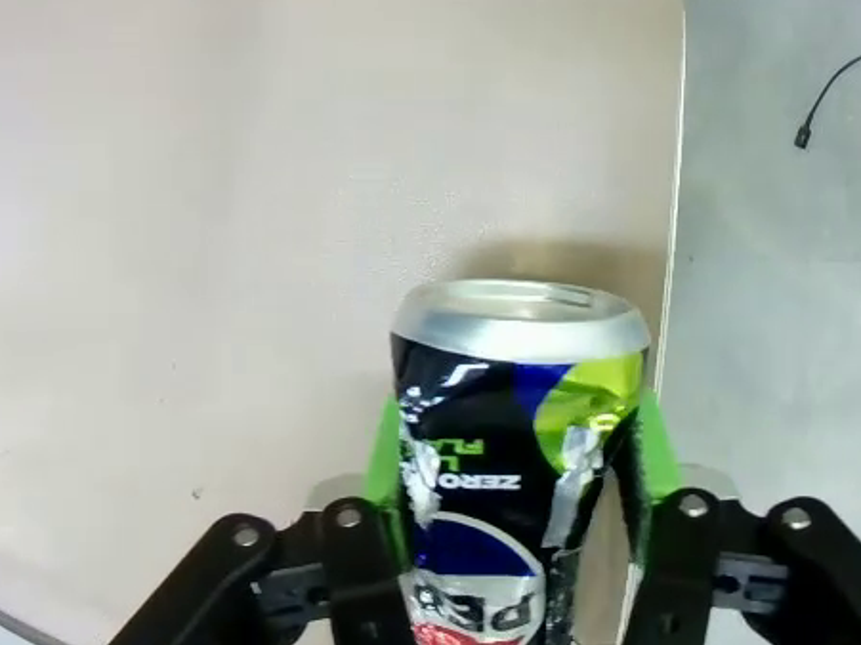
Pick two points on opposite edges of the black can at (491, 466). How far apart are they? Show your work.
Physical size: about 3.6 cm
Opposite edges: (401, 466), (606, 466)
Size in pixels = 606 - 401 = 205 px
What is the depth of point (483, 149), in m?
0.16
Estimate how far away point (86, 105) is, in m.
0.17
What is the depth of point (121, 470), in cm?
19.1
